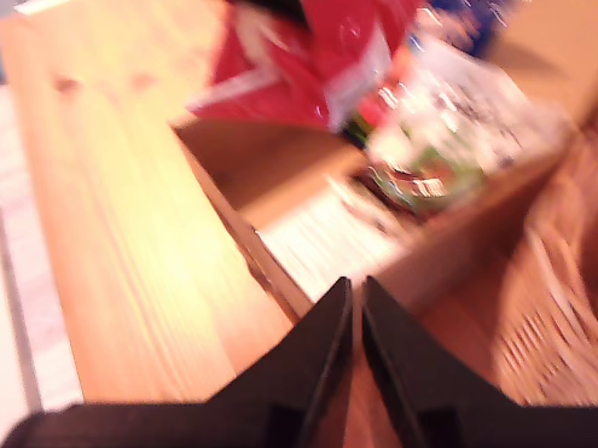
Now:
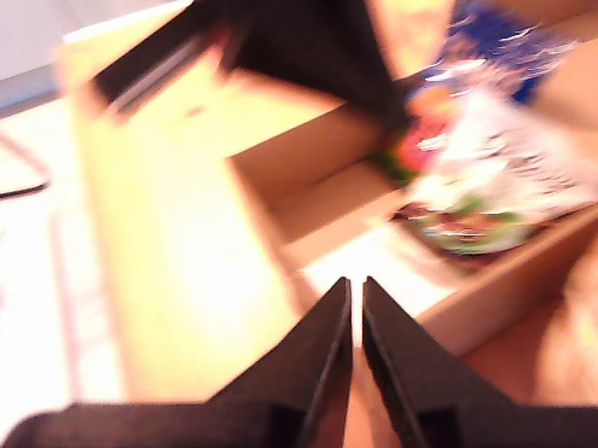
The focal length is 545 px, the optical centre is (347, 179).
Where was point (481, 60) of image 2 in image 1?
[429, 10]
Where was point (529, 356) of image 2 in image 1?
[490, 306]
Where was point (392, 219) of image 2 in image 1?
[348, 180]
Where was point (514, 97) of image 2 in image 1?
[464, 46]
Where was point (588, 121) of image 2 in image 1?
[540, 66]
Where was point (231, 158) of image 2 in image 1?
[175, 128]
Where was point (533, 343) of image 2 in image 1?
[493, 293]
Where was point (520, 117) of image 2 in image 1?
[470, 66]
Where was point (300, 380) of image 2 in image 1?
on the gripper
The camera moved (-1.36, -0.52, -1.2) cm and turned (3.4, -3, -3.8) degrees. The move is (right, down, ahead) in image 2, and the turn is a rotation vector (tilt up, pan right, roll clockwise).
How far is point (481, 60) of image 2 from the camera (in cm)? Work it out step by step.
In image 1: (429, 10)
Lens distortion: small
Without the rotation = (429, 10) rotated by (-3.4, 3, 3.8) degrees = (467, 50)
Disparity in x = 467 - 481 = -14 px
Pixels from centre = 467 - 347 = 120 px
Depth = (focal length · move right - pixels from centre · move ahead) / disparity = (545 · (-1.36) - 120 · (-1.2)) / (-14) = (-741.2 - (-144)) / (-14) = -597.2 / (-14) = 42.7 cm
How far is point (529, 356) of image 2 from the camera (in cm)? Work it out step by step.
In image 1: (490, 306)
Lens distortion: small
Without the rotation = (490, 306) rotated by (-3.4, 3, 3.8) degrees = (513, 353)
Disparity in x = 513 - 529 = -16 px
Pixels from centre = 513 - 347 = 166 px
Depth = (focal length · move right - pixels from centre · move ahead) / disparity = (545 · (-1.36) - 166 · (-1.2)) / (-16) = (-741.2 - (-199.2)) / (-16) = -542 / (-16) = 33.9 cm
